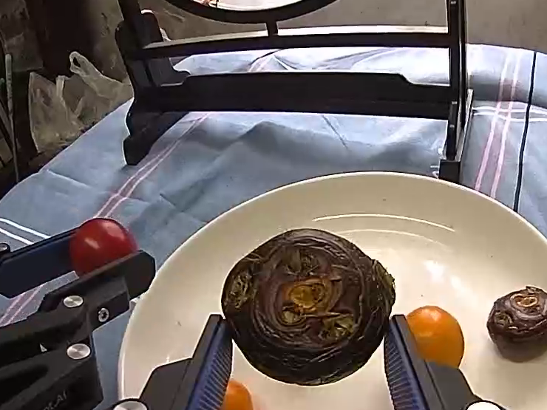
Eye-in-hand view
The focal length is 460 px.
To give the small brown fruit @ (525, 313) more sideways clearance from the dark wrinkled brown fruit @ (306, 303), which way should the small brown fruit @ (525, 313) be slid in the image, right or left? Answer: right
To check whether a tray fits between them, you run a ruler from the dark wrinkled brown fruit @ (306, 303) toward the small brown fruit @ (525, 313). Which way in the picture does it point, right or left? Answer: right
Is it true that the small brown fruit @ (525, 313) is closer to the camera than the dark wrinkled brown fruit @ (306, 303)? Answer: no
